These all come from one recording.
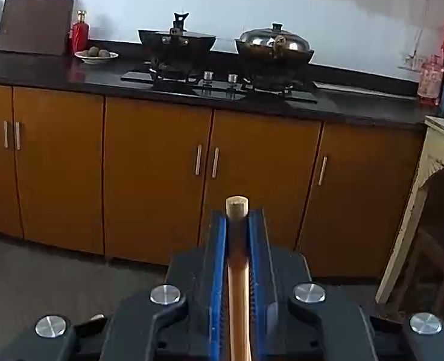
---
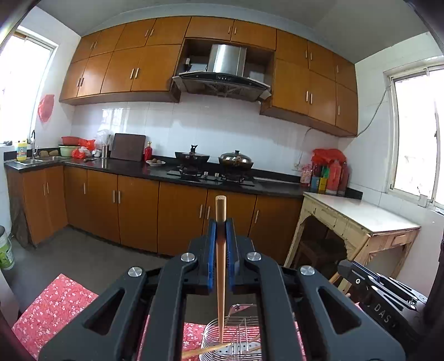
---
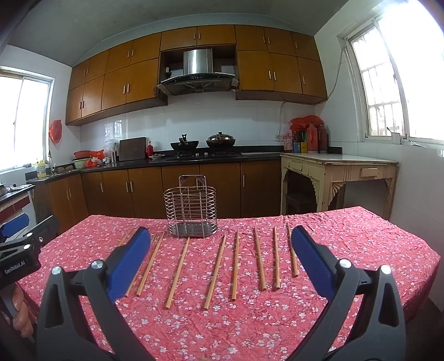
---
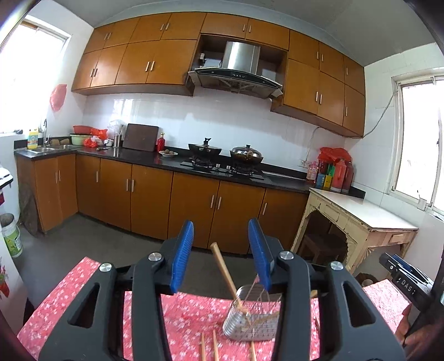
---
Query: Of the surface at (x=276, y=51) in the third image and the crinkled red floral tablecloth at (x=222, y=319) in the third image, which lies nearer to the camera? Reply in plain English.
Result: Weighing the surface at (x=276, y=51) in the third image against the crinkled red floral tablecloth at (x=222, y=319) in the third image for camera distance, the nearer is the crinkled red floral tablecloth at (x=222, y=319) in the third image.
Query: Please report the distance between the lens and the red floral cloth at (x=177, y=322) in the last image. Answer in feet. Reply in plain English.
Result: The red floral cloth at (x=177, y=322) in the last image has a depth from the camera of 0.9 feet.
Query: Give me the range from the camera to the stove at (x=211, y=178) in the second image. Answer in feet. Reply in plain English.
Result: The estimated depth of the stove at (x=211, y=178) in the second image from the camera is 4.4 feet.
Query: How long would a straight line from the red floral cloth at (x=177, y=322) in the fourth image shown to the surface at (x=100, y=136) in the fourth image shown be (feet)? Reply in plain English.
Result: Measured in 3D, the distance from the red floral cloth at (x=177, y=322) in the fourth image shown to the surface at (x=100, y=136) in the fourth image shown is 6.7 feet.
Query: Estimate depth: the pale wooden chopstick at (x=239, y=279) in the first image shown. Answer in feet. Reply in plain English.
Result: The depth of the pale wooden chopstick at (x=239, y=279) in the first image shown is 0.4 feet.
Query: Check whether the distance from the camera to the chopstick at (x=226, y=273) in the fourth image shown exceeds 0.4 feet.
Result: yes
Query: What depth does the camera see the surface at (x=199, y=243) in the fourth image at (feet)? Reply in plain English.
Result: The surface at (x=199, y=243) in the fourth image appears at a camera distance of 4.7 feet.
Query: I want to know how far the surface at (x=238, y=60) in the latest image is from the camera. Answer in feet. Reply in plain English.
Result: The distance from the camera to the surface at (x=238, y=60) in the latest image is 4.3 feet.
